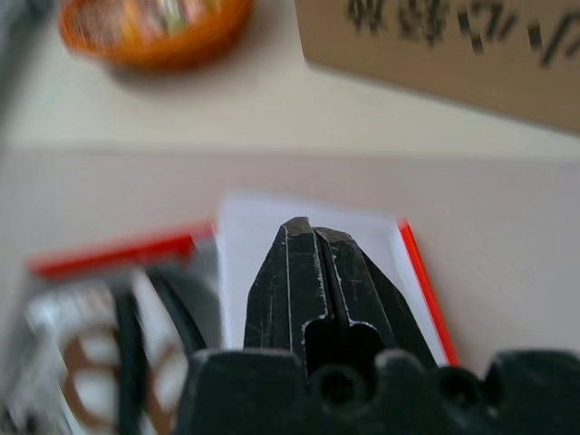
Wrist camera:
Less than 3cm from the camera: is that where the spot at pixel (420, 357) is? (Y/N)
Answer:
N
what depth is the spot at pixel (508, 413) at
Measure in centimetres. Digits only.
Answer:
5.2
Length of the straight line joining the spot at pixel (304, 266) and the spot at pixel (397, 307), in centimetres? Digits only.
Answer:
1.8
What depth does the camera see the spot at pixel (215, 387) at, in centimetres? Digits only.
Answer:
5.2
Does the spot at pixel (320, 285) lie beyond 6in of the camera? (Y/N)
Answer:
N
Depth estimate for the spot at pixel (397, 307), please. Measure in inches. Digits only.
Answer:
2.6
